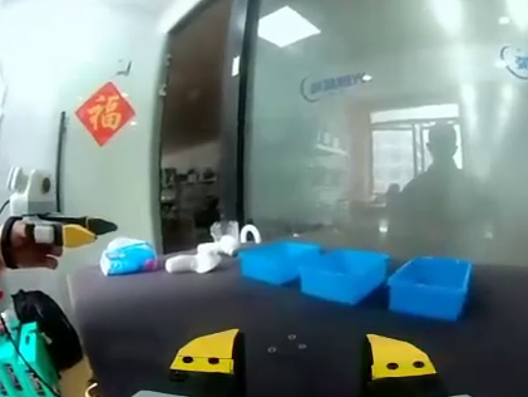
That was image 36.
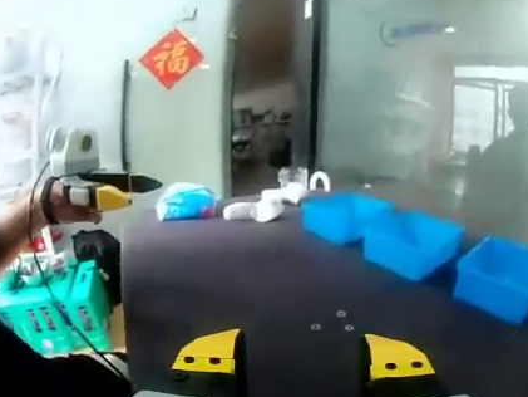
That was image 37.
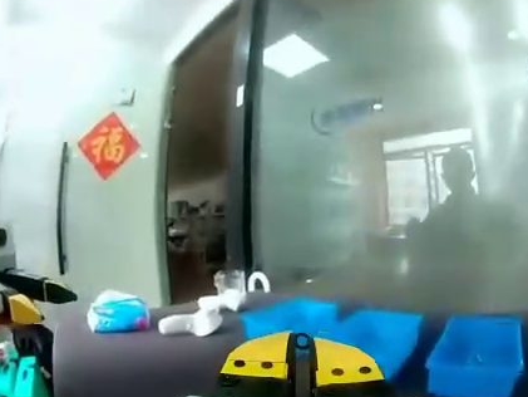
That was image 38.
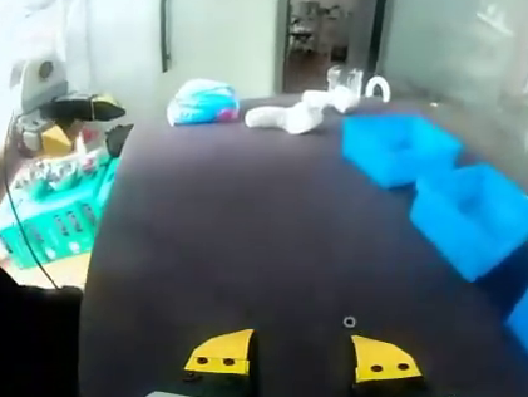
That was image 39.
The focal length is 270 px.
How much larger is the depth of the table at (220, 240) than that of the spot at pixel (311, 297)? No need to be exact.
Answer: ~6 cm.
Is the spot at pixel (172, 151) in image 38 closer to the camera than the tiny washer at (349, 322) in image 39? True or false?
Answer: False.
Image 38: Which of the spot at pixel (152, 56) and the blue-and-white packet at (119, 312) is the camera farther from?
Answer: The spot at pixel (152, 56).
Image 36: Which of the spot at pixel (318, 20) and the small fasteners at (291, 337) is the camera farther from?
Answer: The spot at pixel (318, 20).
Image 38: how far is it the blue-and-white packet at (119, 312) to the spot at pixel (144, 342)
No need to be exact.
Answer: ~10 cm.
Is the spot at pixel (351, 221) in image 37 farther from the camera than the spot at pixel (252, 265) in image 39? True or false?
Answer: True.
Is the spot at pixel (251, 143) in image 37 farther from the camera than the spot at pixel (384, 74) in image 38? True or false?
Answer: True.
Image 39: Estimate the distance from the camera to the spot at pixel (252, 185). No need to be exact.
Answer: ~33 cm.
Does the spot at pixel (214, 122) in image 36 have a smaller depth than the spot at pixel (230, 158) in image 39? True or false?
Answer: False.
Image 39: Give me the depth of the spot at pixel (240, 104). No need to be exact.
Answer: ~59 cm.
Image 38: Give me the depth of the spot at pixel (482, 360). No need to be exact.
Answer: ~23 cm.
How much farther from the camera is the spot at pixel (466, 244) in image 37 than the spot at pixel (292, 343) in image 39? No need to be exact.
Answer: 25 cm.
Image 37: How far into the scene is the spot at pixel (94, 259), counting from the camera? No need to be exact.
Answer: ~139 cm.
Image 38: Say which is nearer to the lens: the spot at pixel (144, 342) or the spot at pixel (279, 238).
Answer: The spot at pixel (144, 342).
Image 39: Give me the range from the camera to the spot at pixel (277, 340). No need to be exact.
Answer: ~17 cm.
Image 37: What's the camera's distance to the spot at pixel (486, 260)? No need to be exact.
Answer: ~31 cm.
